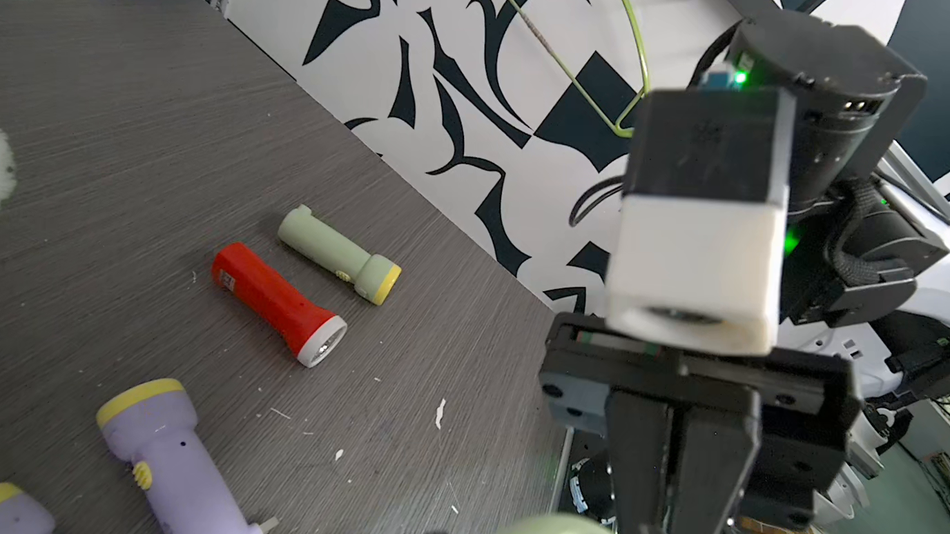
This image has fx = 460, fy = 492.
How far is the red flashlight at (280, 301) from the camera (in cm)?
38.4
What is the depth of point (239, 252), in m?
0.405
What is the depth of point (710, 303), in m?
0.088
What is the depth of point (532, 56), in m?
0.637
